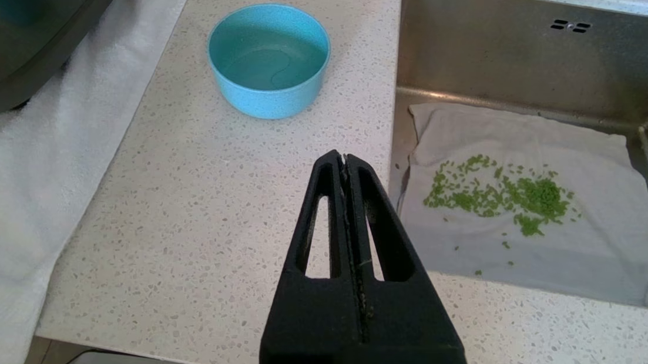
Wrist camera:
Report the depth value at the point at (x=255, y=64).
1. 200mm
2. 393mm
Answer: 2. 393mm
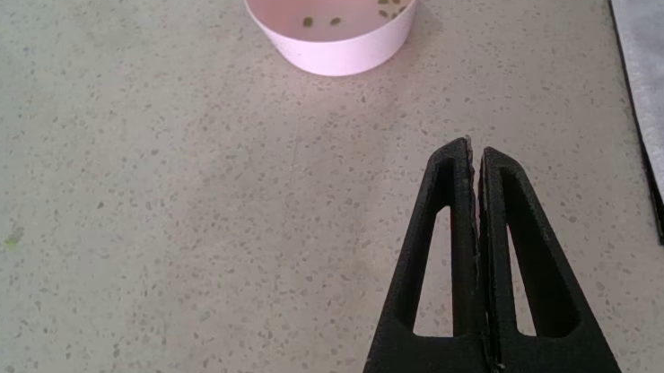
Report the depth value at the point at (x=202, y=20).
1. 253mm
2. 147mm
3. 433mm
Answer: 3. 433mm
